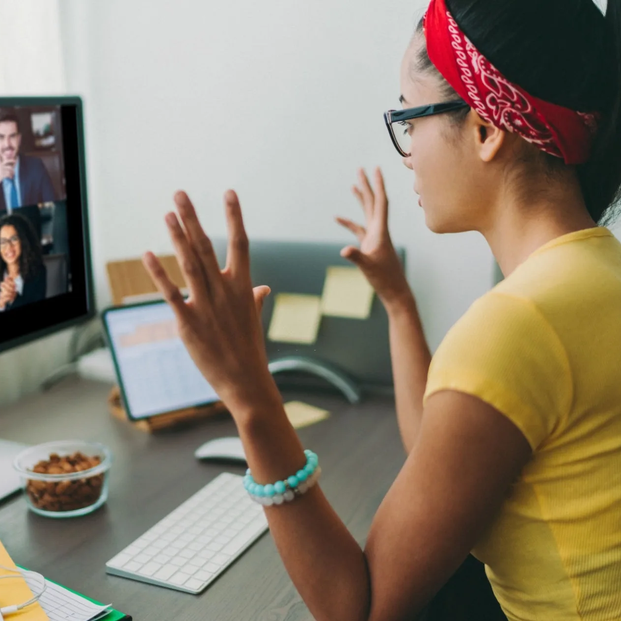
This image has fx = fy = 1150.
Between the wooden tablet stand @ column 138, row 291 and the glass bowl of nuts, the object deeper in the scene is the wooden tablet stand.
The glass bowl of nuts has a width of 0.10 m.
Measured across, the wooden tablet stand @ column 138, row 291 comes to 0.22 m.
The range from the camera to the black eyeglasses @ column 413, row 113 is 1.20 m.
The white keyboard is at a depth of 1.33 m.
